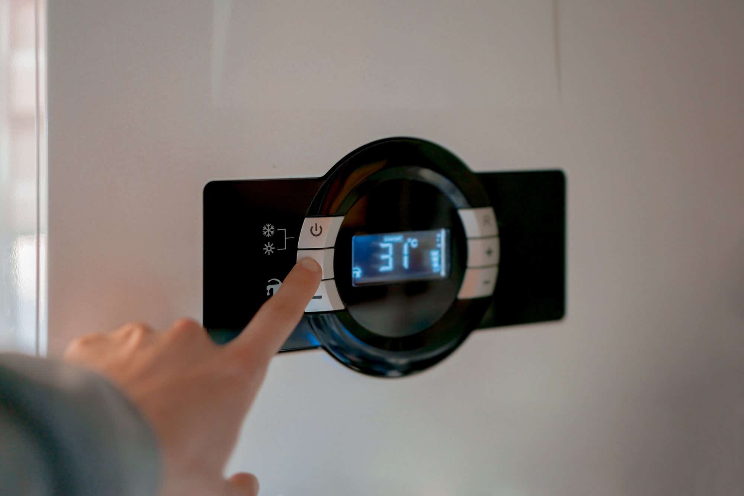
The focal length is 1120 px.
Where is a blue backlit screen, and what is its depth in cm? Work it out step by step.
Pixel: (399, 256)
Opposite edges: (351, 261), (448, 251)
Size in pixels = √((448 − 351)² + (261 − 251)²) = 98 px
Real size ≈ 6.0 cm
Depth = focal length × real size ÷ size in pixels = 1120 × 6.0 ÷ 98 = 68.6 cm
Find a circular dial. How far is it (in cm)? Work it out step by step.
Pixel: (401, 256)
Opposite edges: (393, 374), (408, 138)
Size in pixels = √((408 − 393)² + (374 − 138)²) = 236 px
Real size ≈ 14.5 cm
Depth = focal length × real size ÷ size in pixels = 1120 × 14.5 ÷ 236 = 68.8 cm
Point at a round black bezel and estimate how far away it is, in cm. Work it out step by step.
Pixel: (341, 200)
Opposite edges: (390, 374), (404, 138)
Size in pixels = √((404 − 390)² + (374 − 138)²) = 236 px
Real size ≈ 14.4 cm
Depth = focal length × real size ÷ size in pixels = 1120 × 14.4 ÷ 236 = 68.3 cm
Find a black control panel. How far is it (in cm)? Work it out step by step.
Pixel: (388, 253)
Opposite edges: (204, 259), (564, 247)
Size in pixels = √((564 − 204)² + (259 − 247)²) = 360 px
Real size ≈ 22.0 cm
Depth = focal length × real size ÷ size in pixels = 1120 × 22.0 ÷ 360 = 68.4 cm
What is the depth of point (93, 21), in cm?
58.9
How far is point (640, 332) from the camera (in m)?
0.773
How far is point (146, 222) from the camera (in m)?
0.609
